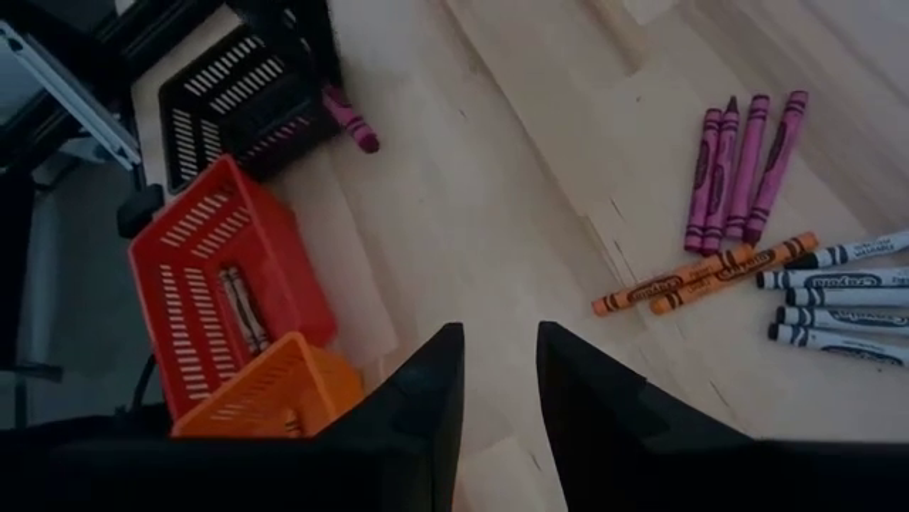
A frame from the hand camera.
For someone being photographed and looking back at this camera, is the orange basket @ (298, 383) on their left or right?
Right
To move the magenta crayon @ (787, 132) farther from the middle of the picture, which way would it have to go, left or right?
Right
